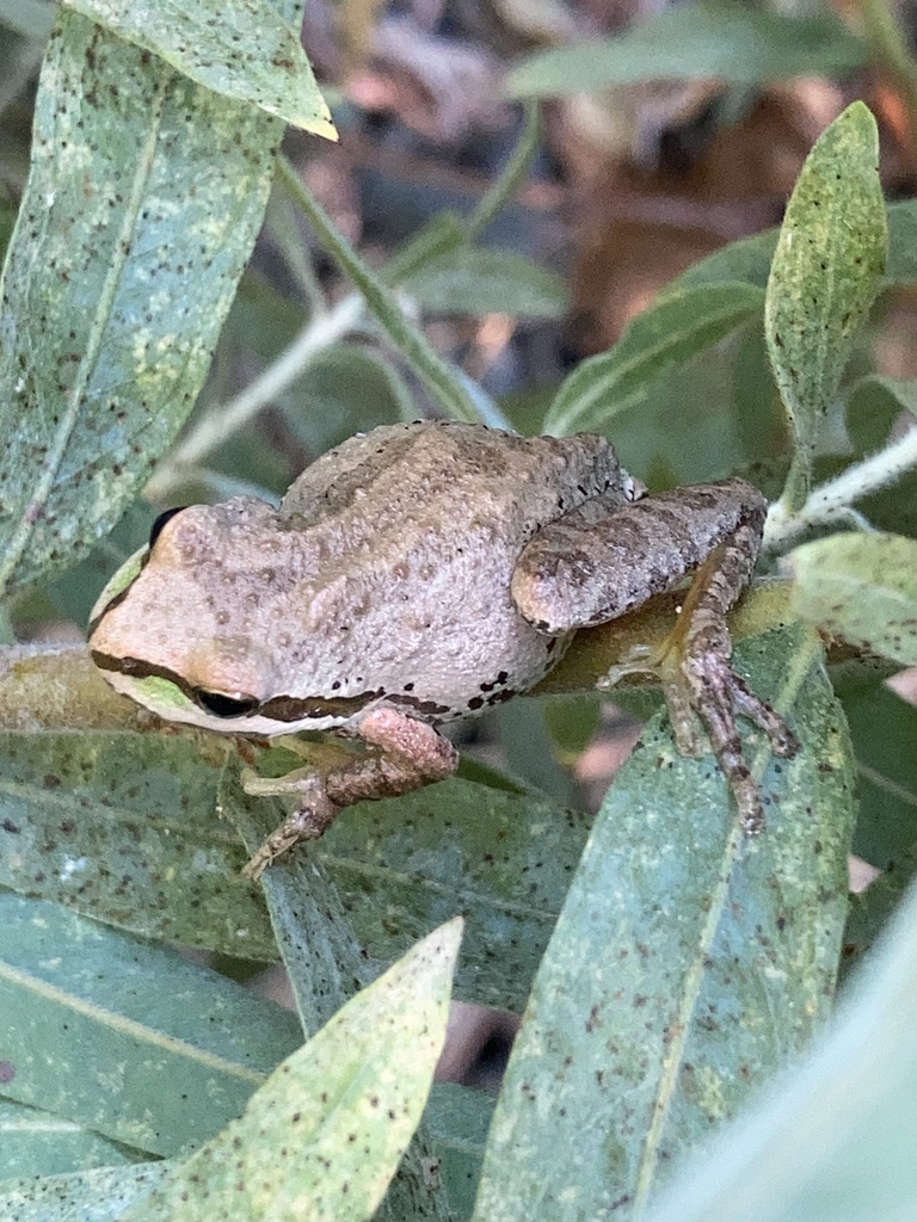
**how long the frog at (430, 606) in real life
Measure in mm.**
44 mm

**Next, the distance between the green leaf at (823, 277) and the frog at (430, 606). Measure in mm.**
34 mm

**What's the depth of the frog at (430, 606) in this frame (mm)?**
116 mm

